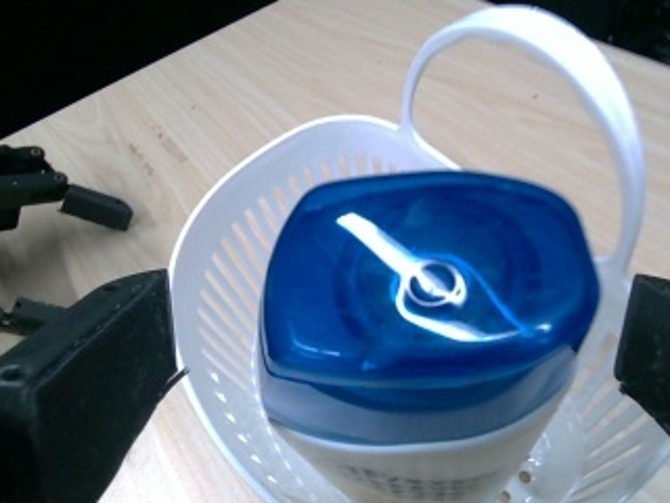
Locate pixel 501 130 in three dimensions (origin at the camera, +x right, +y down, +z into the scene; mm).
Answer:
(114, -82, 306)

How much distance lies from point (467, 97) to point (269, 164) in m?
0.210

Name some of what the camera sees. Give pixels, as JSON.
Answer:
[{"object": "blue-capped bottle", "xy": [428, 286]}]

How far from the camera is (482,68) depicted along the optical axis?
351 mm

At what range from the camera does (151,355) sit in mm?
78

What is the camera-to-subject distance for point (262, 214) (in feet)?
0.626

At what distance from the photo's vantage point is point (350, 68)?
1.265 feet

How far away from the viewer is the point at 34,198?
28.3 centimetres

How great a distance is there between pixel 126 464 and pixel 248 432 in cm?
11.5

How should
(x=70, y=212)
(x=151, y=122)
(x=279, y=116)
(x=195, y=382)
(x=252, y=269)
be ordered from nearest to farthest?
(x=195, y=382) < (x=252, y=269) < (x=70, y=212) < (x=279, y=116) < (x=151, y=122)

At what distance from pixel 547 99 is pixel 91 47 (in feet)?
2.380

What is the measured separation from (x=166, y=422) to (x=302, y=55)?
32.5cm

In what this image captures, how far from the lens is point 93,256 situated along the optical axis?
1.021 ft

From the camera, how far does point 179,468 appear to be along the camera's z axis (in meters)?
0.216

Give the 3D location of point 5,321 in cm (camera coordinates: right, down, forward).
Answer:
(-16.7, 3.6, 23.4)

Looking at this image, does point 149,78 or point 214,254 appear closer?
point 214,254

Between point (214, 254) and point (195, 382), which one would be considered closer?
point (195, 382)

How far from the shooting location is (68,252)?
31.8cm
